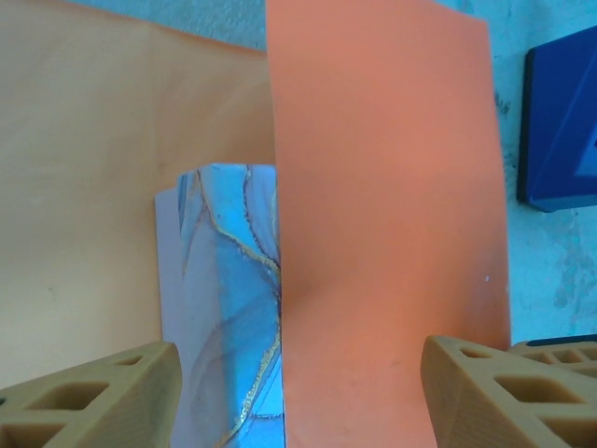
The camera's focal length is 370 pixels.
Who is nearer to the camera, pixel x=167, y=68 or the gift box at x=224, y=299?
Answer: the gift box at x=224, y=299
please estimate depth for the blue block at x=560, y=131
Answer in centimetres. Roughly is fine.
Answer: 31 centimetres
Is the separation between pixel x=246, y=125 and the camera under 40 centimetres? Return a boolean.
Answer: true
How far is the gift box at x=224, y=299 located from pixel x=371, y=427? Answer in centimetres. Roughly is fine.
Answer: 7 centimetres
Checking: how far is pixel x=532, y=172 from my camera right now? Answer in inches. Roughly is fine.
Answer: 13 inches
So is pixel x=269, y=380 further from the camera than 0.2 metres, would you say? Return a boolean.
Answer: false
